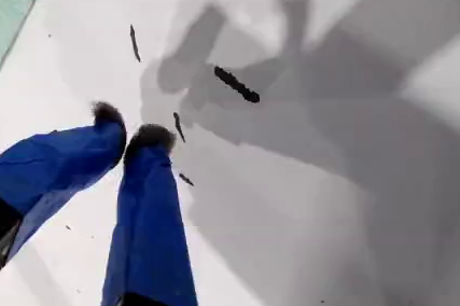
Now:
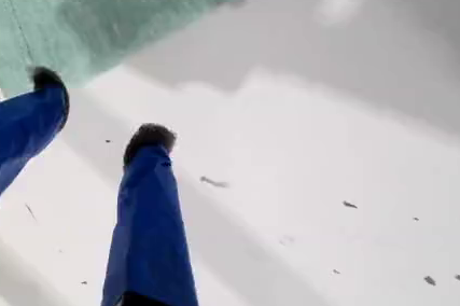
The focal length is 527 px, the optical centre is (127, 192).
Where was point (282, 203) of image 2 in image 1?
[45, 241]
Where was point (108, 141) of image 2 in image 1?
out of view
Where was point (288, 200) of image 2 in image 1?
[47, 239]
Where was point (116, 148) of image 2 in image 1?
out of view
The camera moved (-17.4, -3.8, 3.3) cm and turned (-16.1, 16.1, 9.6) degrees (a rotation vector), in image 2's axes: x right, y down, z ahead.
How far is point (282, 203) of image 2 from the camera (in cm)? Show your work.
Same point in image 1: (45, 241)
Lens distortion: small
With the camera's turn undone = (45, 241) rotated by (16.1, -16.1, -9.6) degrees = (-123, 117)
Shift in x = -123 - 282 = -405 px
Pixels from centre = -123 - 127 = -250 px
Depth = (focal length × move right - pixels from centre × move ahead) / shift = (527 × (-17.4) - (-250) × 3.3) / (-405) = (-9169.8 - (-825)) / (-405) = -8344.8 / (-405) = 20.6 cm
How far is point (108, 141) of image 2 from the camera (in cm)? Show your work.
Same point in image 1: out of view, so can't triangulate
Estimated depth ≈ 24.1 cm
